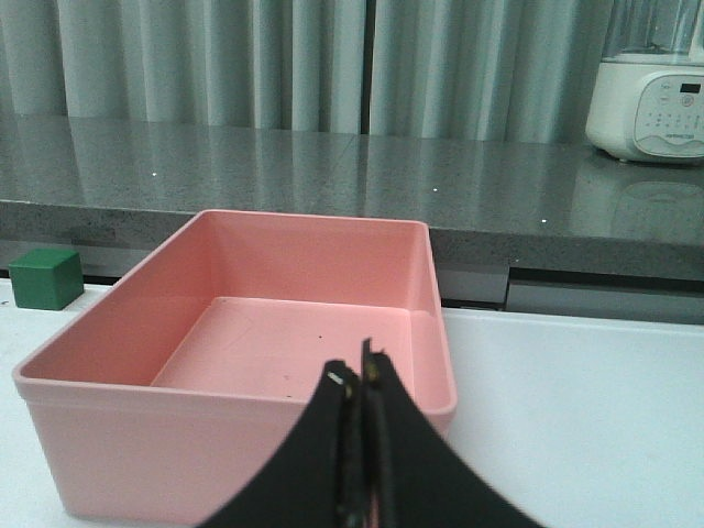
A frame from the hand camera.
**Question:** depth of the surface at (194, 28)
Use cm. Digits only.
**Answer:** 115.8

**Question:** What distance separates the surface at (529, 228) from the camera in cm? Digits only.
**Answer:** 59.3

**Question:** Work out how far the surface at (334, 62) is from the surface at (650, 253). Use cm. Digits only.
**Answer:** 78.9

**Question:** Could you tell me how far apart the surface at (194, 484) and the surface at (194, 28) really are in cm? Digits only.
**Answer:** 107.0

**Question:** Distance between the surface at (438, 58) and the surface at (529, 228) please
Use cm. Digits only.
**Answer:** 62.6

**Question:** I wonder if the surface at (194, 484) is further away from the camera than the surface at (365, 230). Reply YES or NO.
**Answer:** NO.

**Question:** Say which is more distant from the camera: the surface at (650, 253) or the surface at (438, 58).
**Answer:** surface at (438, 58)

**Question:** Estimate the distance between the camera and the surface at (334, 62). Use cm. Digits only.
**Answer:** 115.2

